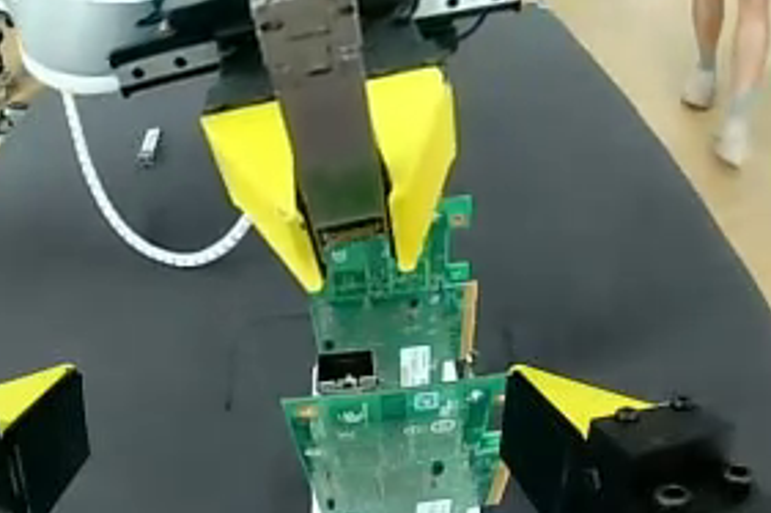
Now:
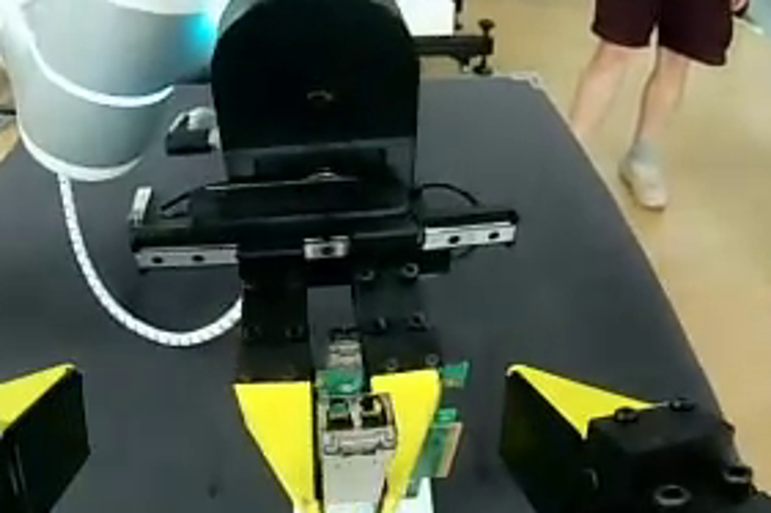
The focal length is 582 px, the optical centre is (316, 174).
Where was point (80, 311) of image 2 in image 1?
[94, 248]
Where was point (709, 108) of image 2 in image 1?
[727, 44]
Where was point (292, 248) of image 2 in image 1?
moved
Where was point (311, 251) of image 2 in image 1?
moved
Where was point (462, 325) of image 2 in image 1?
[482, 224]
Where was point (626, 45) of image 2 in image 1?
moved
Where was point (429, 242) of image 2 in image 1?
moved
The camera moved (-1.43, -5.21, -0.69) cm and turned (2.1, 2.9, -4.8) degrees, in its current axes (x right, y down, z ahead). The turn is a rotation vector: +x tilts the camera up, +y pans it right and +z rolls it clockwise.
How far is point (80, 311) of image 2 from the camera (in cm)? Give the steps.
Match in image 1: (94, 248)
Lens distortion: too large to triangulate
Depth by eye: about 43.6 cm
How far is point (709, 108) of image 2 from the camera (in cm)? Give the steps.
Match in image 1: (727, 44)
Lens distortion: too large to triangulate
Depth by eye: about 216.1 cm
